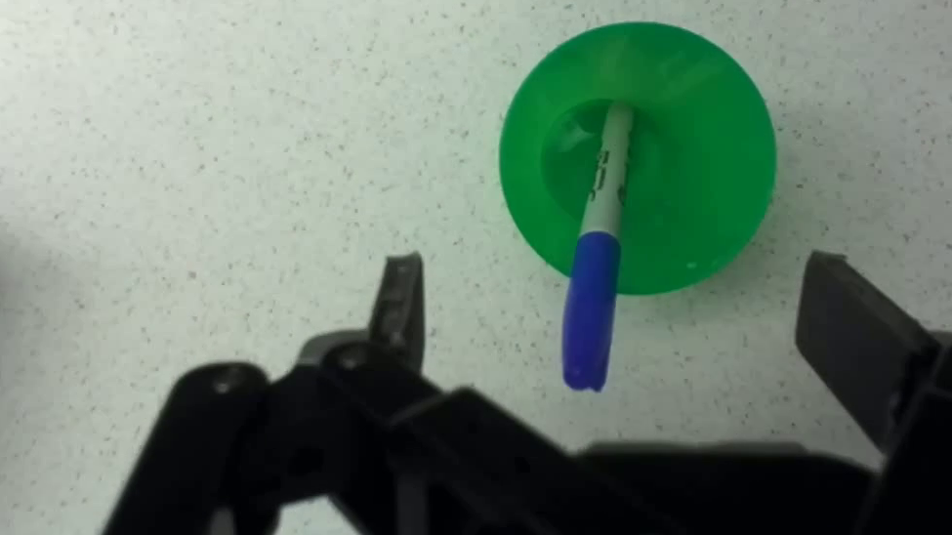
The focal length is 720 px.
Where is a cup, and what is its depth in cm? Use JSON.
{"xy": [713, 163], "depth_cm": 23.8}
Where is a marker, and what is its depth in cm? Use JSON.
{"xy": [592, 308], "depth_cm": 18.3}
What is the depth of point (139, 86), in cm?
29.3
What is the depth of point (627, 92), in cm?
25.9
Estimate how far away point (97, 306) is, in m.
0.30
